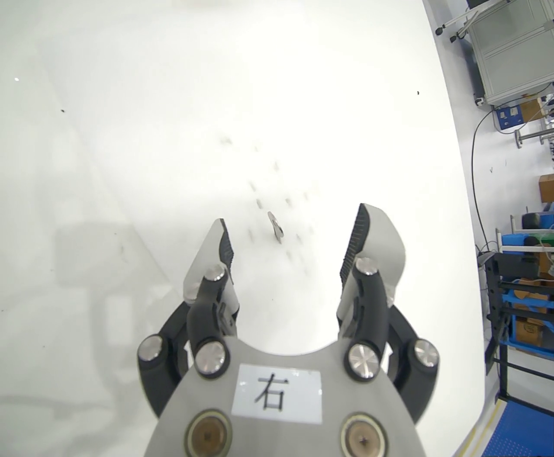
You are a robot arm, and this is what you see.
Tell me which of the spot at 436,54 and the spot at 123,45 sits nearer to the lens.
The spot at 123,45.
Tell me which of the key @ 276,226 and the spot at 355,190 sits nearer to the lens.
The key @ 276,226.
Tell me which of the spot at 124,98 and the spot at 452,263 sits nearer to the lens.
The spot at 124,98.
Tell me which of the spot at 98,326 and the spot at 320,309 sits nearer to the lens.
The spot at 98,326.
